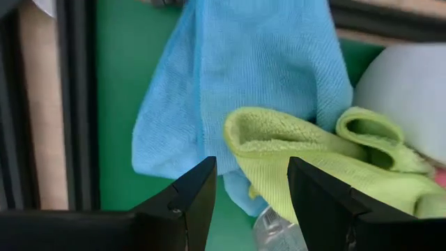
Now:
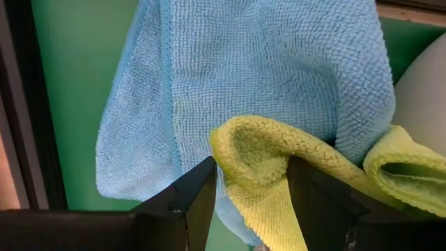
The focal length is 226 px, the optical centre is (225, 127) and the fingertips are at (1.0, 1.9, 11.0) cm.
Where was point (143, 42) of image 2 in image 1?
[177, 52]
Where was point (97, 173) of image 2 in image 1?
[133, 153]
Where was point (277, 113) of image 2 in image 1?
[276, 99]
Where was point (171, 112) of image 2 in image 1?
[199, 101]
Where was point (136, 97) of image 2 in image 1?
[168, 93]
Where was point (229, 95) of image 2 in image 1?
[242, 88]
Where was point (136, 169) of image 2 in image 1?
[166, 148]
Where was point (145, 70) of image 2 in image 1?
[177, 73]
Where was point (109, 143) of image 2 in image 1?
[144, 129]
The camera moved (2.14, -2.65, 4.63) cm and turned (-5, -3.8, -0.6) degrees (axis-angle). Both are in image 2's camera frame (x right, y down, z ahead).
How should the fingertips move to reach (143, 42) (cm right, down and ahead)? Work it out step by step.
In image 1: (177, 52)
Lens distortion: small
Without the rotation = (177, 52) rotated by (5, 3.8, 0.6) degrees = (192, 30)
Parallax in x = 192 - 143 = 49 px
Pixels from centre = 192 - 225 = -33 px
Depth = (focal length * move right - pixels from centre * move ahead) / parallax = (226 * 2.14 - (-33) * 4.63) / 49 = (483.64 - (-152.79)) / 49 = 636.43 / 49 = 13.0 cm
Right of the camera = (x - centre x) * depth / focal length = (143 - 225) * 13.0 / 226 = -4.7 cm
Down from the camera = (y - centre y) * depth / focal length = (42 - 127) * 13.0 / 226 = -4.9 cm
Offset = (right, down, depth) - fingertips = (-4.7, -4.9, 13.0) - (1.0, 1.9, 11.0) = (-5.7, -6.8, 2.0) cm
If I closed now, would that point be between the fingertips? no
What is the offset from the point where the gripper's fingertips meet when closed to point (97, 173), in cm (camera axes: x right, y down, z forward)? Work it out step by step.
In image 1: (133, 153)
Lens distortion: small
Without the rotation = (133, 153) rotated by (5, 3.8, 0.6) degrees = (150, 132)
Parallax in x = 150 - 97 = 53 px
Pixels from centre = 150 - 225 = -75 px
Depth = (focal length * move right - pixels from centre * move ahead) / parallax = (226 * 2.14 - (-75) * 4.63) / 53 = (483.64 - (-347.25)) / 53 = 830.89 / 53 = 15.7 cm
Right of the camera = (x - centre x) * depth / focal length = (97 - 225) * 15.7 / 226 = -8.9 cm
Down from the camera = (y - centre y) * depth / focal length = (173 - 127) * 15.7 / 226 = 3.2 cm
Offset = (right, down, depth) - fingertips = (-8.9, 3.2, 15.7) - (1.0, 1.9, 11.0) = (-9.9, 1.3, 4.7) cm
If I closed now, would that point be between the fingertips? no
